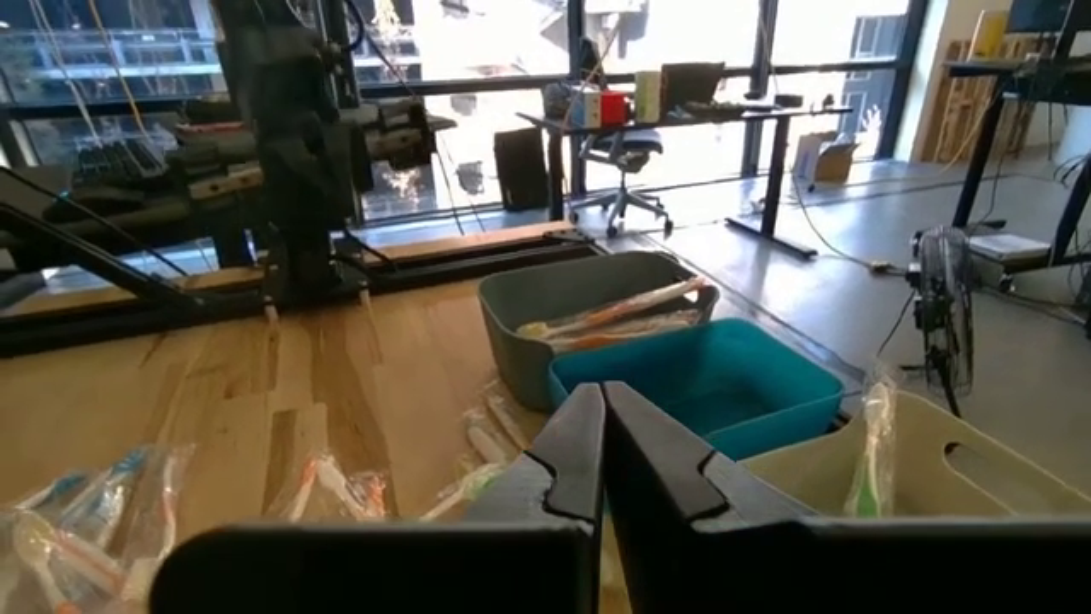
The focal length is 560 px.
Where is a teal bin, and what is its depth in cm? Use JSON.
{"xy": [721, 376], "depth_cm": 48.2}
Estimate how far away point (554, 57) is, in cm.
348.6
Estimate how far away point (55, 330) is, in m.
0.598
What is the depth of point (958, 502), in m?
0.320
